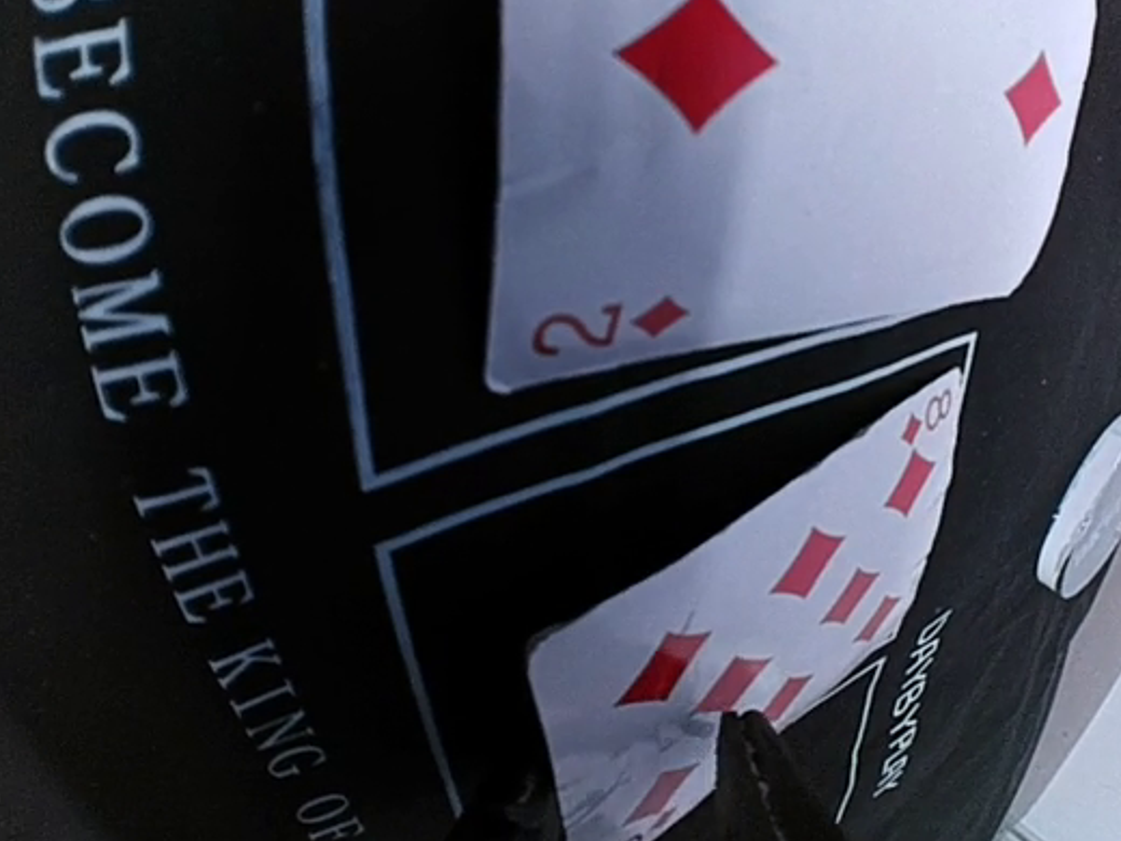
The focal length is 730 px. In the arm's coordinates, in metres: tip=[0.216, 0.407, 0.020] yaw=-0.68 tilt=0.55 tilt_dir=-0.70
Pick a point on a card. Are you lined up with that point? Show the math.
Card: at (796, 61)
Going straight down, the gripper lands at: (642, 746)
Error right in the image ~ 0.016 m
Error up in the image ~ 0.086 m
Image right, in the arm's axes = (cos(yaw), sin(yaw)) = (cos(-0.68), sin(-0.68)) = (0.778, -0.629)
Image up, in the arm's axes = (-sin(yaw), cos(yaw)) = (0.629, 0.778)
Move = error right * image right + error up * image up = 0.016 * (0.778, -0.629) + 0.086 * (0.629, 0.778) = (0.067, 0.057) m
New position = tip + move = (0.216, 0.407) + (0.067, 0.057) = (0.283, 0.464) m
Distance to move = sqrt(0.067**2 + 0.057**2) = 0.088 m
Lined up (within 0.02 m)? 0.088 >= 0.02, so no
